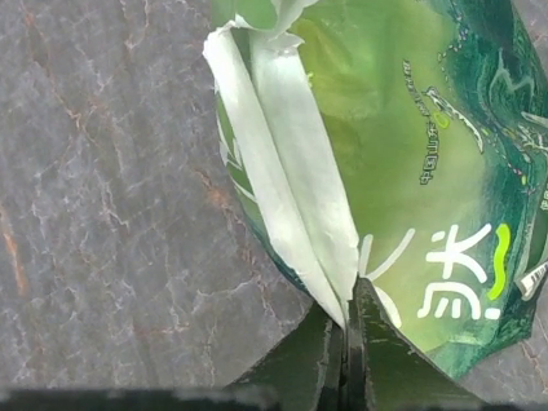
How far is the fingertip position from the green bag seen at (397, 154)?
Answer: About 0.038 metres.
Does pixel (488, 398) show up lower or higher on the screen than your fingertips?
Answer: Lower.
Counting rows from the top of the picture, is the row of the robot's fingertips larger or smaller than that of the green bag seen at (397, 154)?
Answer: Larger.
